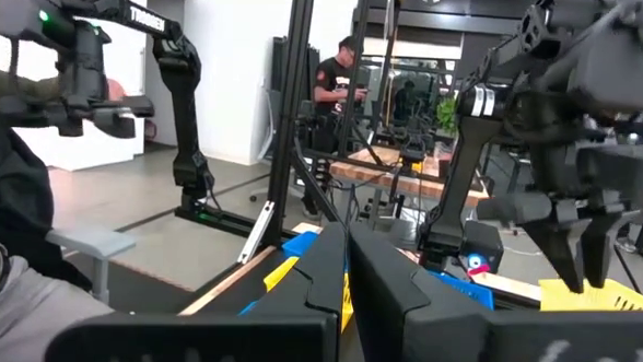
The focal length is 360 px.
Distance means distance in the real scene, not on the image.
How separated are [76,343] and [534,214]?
37.7 centimetres

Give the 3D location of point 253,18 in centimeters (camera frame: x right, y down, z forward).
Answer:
(-73.0, -173.9, 378.9)

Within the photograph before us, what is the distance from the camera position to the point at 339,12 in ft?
11.70

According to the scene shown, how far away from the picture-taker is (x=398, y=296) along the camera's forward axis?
6.3 centimetres

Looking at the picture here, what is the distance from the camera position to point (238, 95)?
3.89m

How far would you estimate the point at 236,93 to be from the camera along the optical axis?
153.20 inches

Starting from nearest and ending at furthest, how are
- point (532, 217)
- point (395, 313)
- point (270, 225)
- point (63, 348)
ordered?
1. point (63, 348)
2. point (395, 313)
3. point (532, 217)
4. point (270, 225)

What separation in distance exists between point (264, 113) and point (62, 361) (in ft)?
13.04

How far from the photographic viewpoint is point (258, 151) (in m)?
3.97

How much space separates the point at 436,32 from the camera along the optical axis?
12.133ft

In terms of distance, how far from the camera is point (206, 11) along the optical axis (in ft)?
12.64

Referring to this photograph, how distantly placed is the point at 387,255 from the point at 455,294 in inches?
0.79

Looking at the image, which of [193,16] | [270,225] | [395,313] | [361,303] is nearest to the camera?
[395,313]

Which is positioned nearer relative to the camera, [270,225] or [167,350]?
[167,350]

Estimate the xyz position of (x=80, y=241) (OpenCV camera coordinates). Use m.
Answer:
(-0.548, 0.137, 0.795)

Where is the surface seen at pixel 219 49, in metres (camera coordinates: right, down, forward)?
(-1.116, -1.432, 3.872)

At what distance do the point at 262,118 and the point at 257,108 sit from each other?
0.394ft

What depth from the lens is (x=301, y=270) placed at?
0.07 meters

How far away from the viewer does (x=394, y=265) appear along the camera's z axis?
3.00 inches

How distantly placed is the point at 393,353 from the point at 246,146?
4.00 meters

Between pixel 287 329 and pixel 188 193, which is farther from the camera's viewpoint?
pixel 188 193

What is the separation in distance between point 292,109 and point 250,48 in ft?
11.04

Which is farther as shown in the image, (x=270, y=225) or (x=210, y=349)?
(x=270, y=225)
